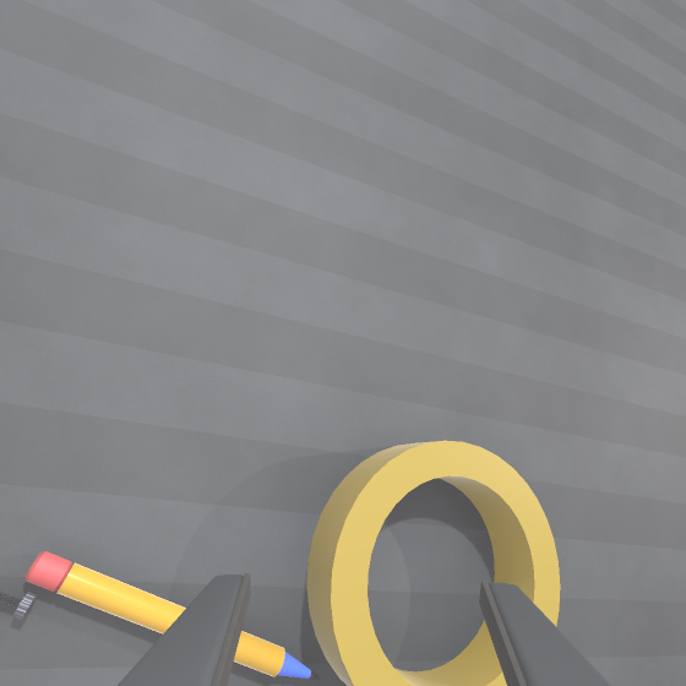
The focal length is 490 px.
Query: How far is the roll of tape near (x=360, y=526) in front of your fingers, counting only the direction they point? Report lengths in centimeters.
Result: around 6.3cm
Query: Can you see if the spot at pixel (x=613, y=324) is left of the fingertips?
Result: no
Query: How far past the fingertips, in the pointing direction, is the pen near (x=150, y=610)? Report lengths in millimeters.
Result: around 39mm
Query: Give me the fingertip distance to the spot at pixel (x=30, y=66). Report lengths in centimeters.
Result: around 21.9cm
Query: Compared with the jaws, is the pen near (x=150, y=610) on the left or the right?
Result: left
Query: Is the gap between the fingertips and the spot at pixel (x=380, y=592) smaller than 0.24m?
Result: yes
